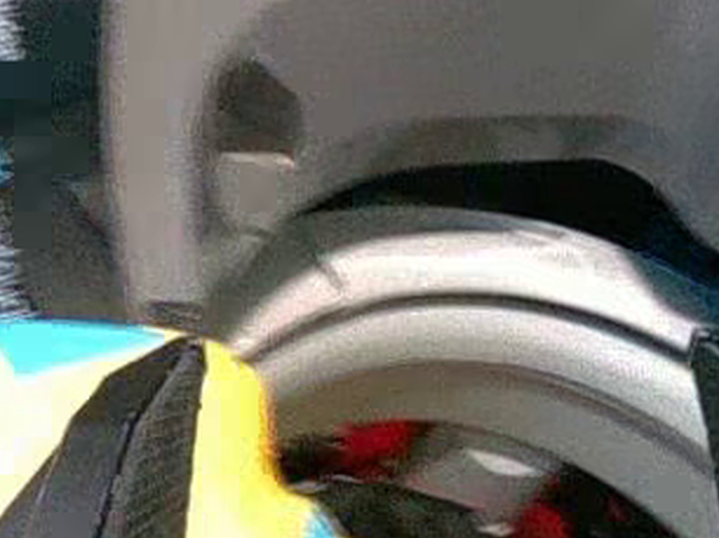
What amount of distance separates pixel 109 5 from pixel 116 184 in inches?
2.38

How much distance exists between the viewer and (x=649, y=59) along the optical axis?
34.8 centimetres

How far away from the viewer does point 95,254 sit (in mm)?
187

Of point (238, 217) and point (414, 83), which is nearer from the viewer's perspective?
point (238, 217)

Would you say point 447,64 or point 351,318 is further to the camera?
point 351,318

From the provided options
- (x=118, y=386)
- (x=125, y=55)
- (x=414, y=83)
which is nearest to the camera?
(x=118, y=386)

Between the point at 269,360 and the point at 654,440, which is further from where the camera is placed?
the point at 654,440

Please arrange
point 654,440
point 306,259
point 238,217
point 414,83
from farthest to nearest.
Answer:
1. point 654,440
2. point 306,259
3. point 414,83
4. point 238,217

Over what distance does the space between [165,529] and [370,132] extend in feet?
0.740

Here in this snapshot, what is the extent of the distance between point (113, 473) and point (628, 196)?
34.4 cm

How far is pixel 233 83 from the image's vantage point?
246 mm

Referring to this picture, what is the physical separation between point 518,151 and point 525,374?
0.365 feet

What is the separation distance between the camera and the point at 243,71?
24.7cm

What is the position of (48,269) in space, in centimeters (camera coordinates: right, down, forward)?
(-6.0, 0.0, 18.3)

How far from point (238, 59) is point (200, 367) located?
0.492 ft

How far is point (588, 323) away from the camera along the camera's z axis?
1.344 ft

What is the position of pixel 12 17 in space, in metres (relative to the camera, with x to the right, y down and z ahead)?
(-0.083, -0.060, 0.224)

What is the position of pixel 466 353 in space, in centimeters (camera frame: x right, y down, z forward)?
(4.6, 3.5, 40.6)

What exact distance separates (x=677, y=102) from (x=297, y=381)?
0.591 feet

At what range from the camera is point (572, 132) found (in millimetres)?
360

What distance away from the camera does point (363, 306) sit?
371 millimetres

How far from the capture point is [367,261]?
368mm

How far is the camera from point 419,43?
0.992 feet
